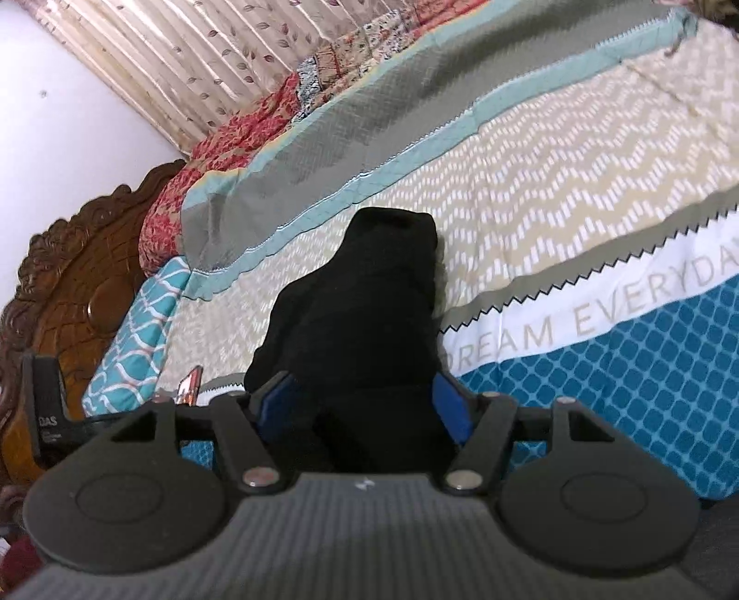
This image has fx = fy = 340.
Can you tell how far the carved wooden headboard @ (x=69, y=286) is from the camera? It's 33.0 inches away.
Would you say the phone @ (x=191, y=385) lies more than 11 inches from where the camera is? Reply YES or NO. YES
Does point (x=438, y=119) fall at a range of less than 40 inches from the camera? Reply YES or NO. YES
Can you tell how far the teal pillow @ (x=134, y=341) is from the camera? About 29.5 inches from the camera.
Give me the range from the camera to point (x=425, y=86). It's roughly 21.7 inches from the lens.
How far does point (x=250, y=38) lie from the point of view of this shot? Point (x=250, y=38) sits about 41.9 inches away.
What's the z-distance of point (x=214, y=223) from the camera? Maybe 35.0 inches.
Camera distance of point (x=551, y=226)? Estimated at 9.2 inches.
